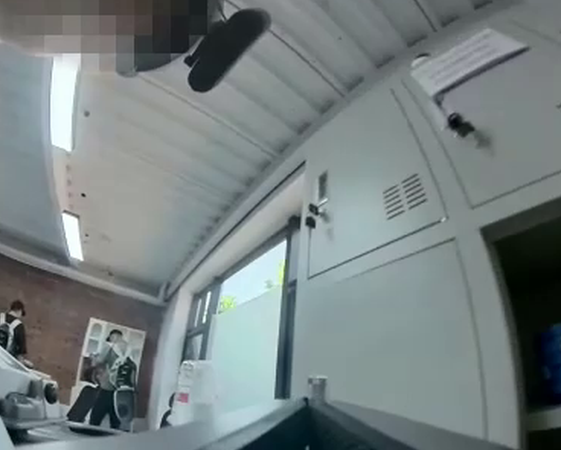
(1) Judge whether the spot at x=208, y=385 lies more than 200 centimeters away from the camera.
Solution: nope
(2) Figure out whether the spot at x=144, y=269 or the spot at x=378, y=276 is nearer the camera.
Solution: spot at x=378, y=276
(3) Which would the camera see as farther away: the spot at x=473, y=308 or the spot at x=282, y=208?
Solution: spot at x=282, y=208
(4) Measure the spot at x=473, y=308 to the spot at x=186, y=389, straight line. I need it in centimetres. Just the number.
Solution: 145.8
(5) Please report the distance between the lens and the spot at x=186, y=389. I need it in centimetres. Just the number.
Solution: 108.1
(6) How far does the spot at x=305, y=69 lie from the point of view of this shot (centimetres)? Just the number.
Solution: 146.9
